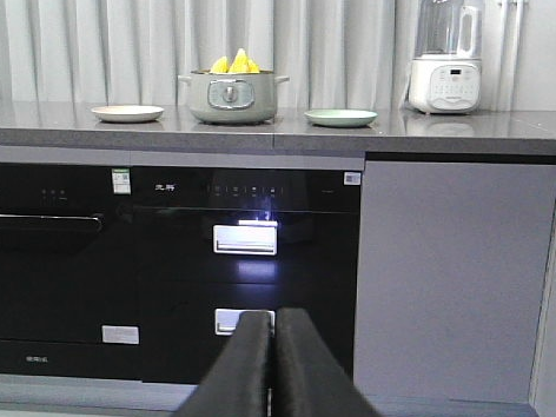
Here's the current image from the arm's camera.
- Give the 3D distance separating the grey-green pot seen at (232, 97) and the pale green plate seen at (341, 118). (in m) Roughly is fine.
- 0.28 meters.
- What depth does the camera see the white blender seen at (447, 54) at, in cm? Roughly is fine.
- 181 centimeters.
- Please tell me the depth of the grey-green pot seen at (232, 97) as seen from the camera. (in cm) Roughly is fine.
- 150 centimeters.
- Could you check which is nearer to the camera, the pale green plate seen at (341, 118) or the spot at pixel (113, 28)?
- The pale green plate seen at (341, 118).
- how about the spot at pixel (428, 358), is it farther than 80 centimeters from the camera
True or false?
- True.
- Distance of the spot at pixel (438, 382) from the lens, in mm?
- 1591 millimeters.
